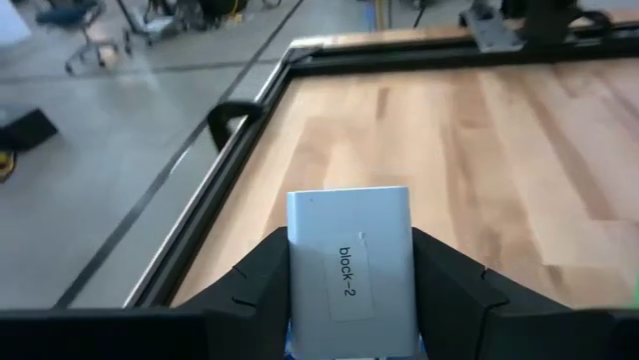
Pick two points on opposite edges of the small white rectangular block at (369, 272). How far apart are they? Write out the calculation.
Actual size ≈ 3.3 cm
Edges: (291, 275), (414, 271)
Size in the image = sqrt((414 - 291)^2 + (275 - 271)^2) = 123 px
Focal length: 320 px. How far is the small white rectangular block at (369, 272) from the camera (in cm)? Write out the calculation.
Distance from the camera = focal length * actual size / size in the image = 320 * 3.3 / 123 = 8.6 cm
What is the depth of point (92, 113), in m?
2.66
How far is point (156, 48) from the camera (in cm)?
361.0
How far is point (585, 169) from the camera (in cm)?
28.3
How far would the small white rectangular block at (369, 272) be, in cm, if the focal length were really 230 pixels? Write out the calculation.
Distance from the camera = focal length * actual size / size in the image = 230 * 3.3 / 123 = 6.2 cm
